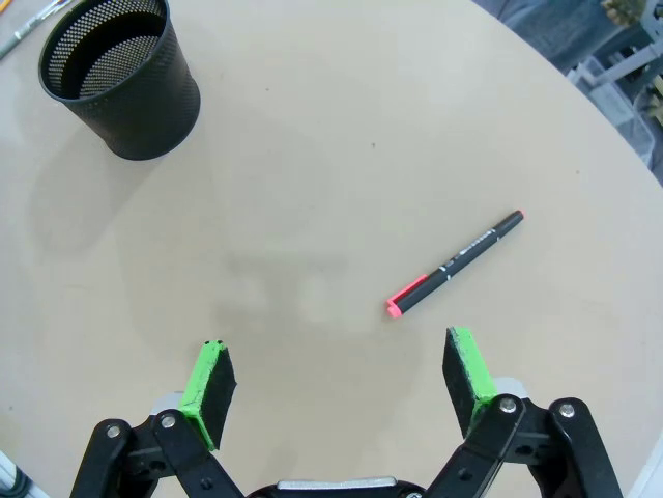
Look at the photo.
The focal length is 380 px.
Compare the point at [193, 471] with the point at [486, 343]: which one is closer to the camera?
Of the point at [486, 343] and the point at [193, 471], the one nearer the lens is the point at [193, 471].
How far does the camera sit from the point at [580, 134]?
The camera sees the point at [580, 134] at a depth of 290 millimeters.
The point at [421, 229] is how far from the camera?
The range from the camera to the point at [421, 229] is 259 millimeters.
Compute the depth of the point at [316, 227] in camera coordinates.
The depth at the point at [316, 227] is 250 millimeters.
